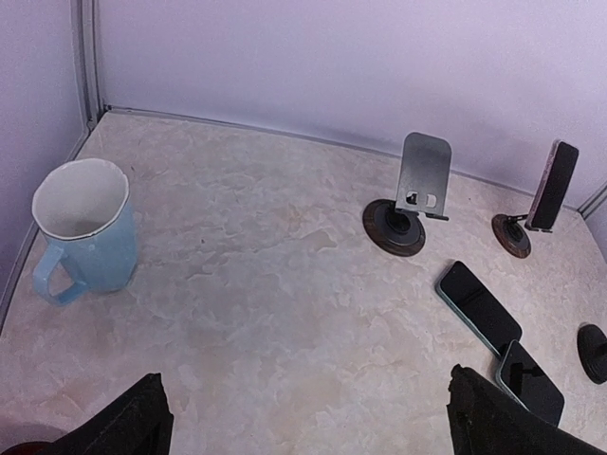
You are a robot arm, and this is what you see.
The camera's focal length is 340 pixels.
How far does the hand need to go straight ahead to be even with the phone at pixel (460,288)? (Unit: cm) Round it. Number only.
26
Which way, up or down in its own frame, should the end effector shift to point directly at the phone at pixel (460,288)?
down
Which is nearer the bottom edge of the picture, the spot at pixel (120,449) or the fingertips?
the spot at pixel (120,449)
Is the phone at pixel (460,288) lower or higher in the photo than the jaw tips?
higher
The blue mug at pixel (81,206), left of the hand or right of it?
left
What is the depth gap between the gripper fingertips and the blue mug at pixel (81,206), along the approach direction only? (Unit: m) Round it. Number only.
0.18
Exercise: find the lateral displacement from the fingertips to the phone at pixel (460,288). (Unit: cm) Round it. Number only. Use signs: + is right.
20
